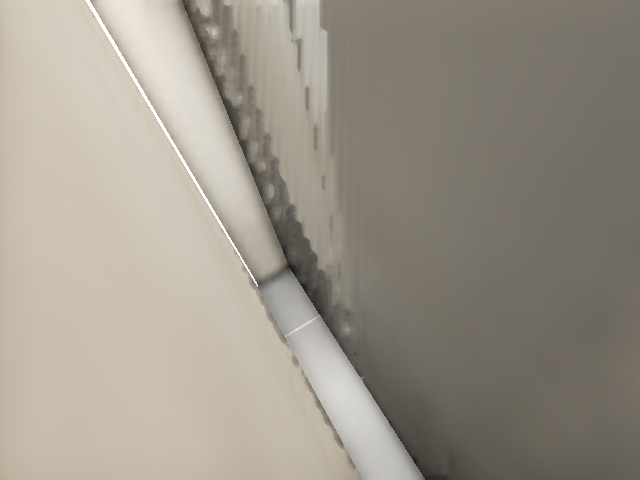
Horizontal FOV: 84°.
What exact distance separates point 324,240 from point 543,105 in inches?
14.82

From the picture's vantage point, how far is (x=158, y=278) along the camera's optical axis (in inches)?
3.17

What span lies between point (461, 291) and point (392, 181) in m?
0.077

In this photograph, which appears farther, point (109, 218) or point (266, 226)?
point (266, 226)

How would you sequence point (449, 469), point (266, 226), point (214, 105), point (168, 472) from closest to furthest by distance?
1. point (168, 472)
2. point (449, 469)
3. point (214, 105)
4. point (266, 226)

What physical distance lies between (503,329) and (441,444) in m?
0.356

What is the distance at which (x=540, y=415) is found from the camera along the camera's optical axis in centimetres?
20.2

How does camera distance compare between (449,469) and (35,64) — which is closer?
(35,64)

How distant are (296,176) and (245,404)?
1.186ft

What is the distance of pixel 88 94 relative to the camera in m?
0.121

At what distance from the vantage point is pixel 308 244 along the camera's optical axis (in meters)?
0.605

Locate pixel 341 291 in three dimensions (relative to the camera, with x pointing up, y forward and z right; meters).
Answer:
(-0.080, 0.552, 0.033)

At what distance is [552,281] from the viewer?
14.1 cm

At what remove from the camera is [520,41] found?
104mm

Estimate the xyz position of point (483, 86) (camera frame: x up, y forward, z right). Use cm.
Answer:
(5.3, 12.4, 5.7)

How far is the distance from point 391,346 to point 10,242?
17.35 inches

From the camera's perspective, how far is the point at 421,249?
0.756ft

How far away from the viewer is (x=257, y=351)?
0.616 ft

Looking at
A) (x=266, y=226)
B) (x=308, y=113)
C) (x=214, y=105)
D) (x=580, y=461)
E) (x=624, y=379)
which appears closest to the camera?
(x=624, y=379)

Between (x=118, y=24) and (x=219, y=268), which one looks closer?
(x=219, y=268)

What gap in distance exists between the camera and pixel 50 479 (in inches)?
1.00

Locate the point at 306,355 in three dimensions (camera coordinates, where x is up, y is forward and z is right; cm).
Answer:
(-31.6, 97.7, -3.7)

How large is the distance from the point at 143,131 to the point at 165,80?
0.410 metres
